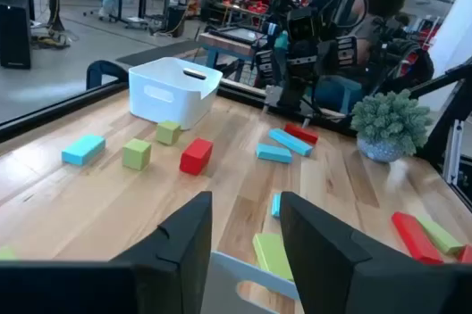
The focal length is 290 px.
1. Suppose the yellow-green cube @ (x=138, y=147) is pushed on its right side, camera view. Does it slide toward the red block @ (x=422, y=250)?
no
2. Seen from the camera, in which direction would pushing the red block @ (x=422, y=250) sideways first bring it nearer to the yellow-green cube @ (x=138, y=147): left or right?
left
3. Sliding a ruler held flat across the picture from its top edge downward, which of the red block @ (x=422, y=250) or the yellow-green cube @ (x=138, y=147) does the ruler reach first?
the yellow-green cube
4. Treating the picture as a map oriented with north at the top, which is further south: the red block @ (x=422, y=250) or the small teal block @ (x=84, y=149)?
the red block
